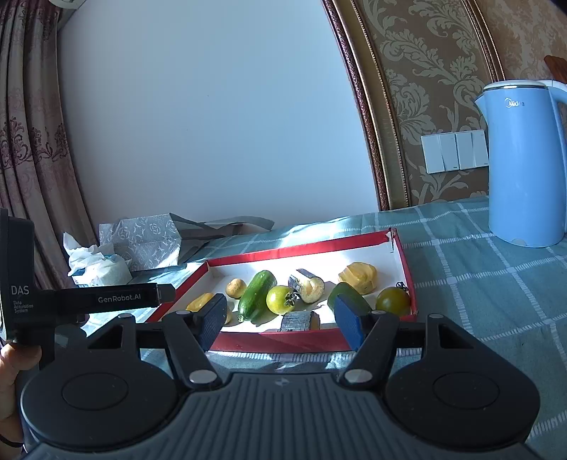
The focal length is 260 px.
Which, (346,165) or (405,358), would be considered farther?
(346,165)

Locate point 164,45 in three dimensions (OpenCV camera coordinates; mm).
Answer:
(-398, -652, 669)

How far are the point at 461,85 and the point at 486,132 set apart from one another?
0.13 meters

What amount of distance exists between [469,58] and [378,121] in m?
0.31

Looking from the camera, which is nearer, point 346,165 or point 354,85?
point 354,85

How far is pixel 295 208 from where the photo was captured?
75.9cm

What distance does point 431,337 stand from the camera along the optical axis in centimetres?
6.8

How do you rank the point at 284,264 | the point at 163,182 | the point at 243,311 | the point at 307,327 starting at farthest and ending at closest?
the point at 163,182
the point at 284,264
the point at 243,311
the point at 307,327

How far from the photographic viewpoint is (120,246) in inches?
22.63

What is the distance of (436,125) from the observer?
492 mm

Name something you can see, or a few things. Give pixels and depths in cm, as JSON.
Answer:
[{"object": "blue checked tablecloth", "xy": [478, 283], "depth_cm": 23.8}]

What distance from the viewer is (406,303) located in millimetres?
221

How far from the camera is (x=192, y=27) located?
0.62 m

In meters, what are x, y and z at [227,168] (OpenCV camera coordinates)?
(-0.160, -0.201, 0.774)

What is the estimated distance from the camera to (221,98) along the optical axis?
0.70m

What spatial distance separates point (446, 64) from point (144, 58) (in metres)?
0.96

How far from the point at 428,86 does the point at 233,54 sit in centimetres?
53.8

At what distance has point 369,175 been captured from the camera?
659mm
